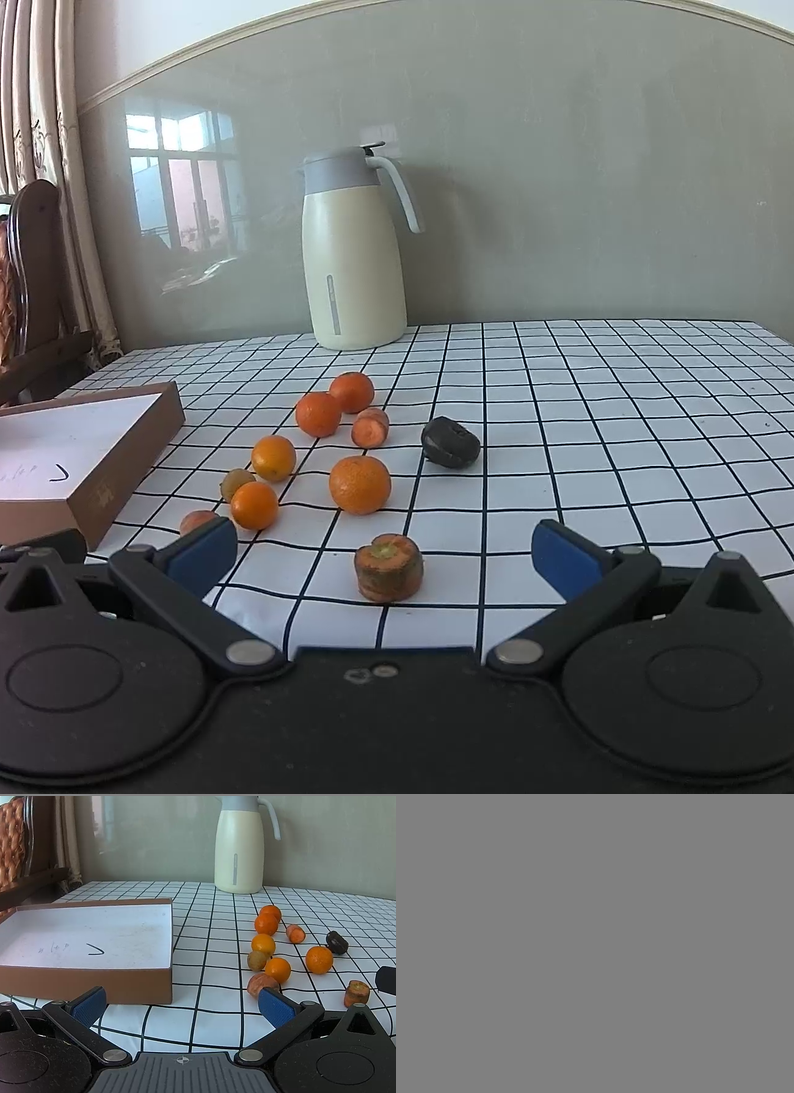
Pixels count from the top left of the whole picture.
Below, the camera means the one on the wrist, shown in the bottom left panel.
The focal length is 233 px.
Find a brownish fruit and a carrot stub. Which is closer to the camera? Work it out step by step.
Brownish fruit: pixel (257, 960), depth ≈ 27.6 cm
Carrot stub: pixel (356, 992), depth ≈ 19.9 cm
Comparison: 19.9 < 27.6
Answer: carrot stub
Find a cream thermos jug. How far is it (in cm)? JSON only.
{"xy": [239, 842], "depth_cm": 53.1}
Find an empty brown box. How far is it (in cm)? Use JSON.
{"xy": [65, 978], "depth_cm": 21.8}
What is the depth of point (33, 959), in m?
0.308
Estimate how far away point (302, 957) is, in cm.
31.1
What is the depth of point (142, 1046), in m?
0.190
